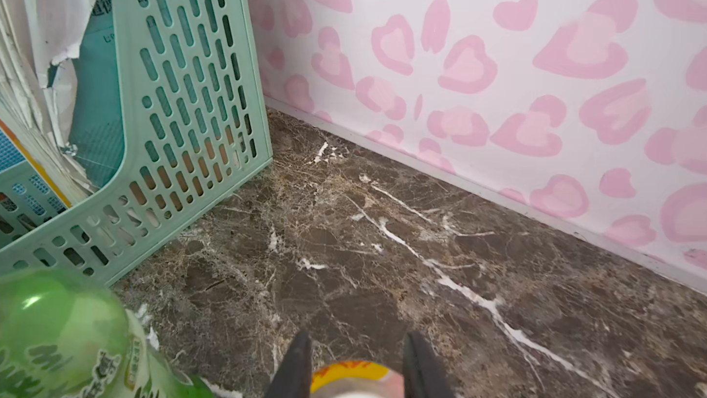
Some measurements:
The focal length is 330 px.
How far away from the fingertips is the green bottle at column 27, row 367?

about 10.0 cm

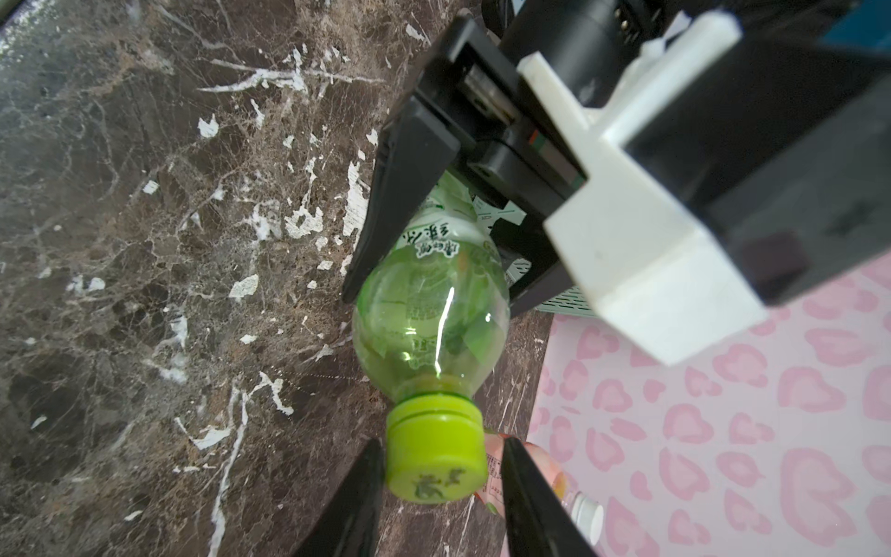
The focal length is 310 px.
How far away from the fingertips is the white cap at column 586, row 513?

about 23.9 cm

